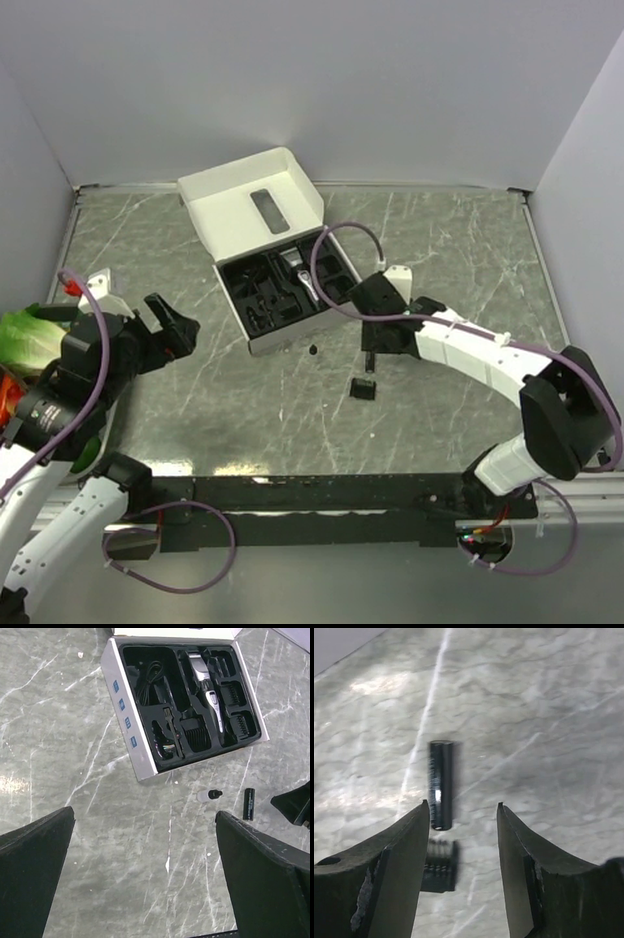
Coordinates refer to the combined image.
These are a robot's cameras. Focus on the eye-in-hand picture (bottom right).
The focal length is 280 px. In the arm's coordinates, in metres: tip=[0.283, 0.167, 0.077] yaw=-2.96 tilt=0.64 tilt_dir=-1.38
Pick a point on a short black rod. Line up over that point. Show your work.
Short black rod: at (440, 782)
Spot straight below the gripper: (466, 781)
Offset right in the image ≈ -0.018 m
Offset up in the image ≈ 0.003 m
Image right, in the arm's axes = (cos(yaw), sin(yaw)) = (cos(-2.96), sin(-2.96)) = (-0.984, -0.181)
Image up, in the arm's axes = (-sin(yaw), cos(yaw)) = (0.181, -0.984)
Move = offset right × image right + offset up × image up = -0.018 × (-0.984, -0.181) + 0.003 × (0.181, -0.984) = (0.018, 0.000) m
Target = tip + move = (0.283, 0.167) + (0.018, 0.000) = (0.301, 0.167) m
Distance to move = √(0.018² + 0.000²) = 0.018 m
Lined up before the move (within 0.02 m)? 0.018 < 0.02, so yes
